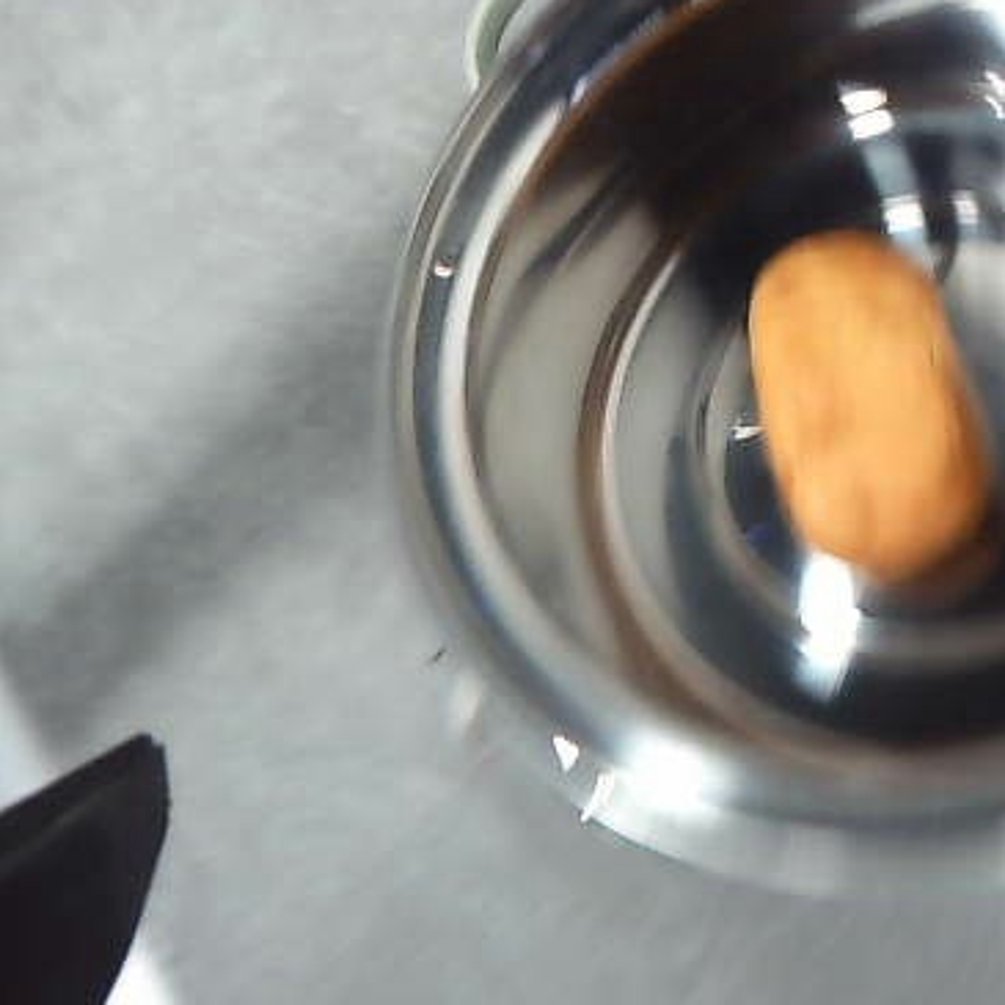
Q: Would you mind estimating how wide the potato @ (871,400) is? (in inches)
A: 2.0 inches
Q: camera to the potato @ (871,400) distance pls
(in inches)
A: 11.6 inches
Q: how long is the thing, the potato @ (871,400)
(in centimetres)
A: 9.3 centimetres
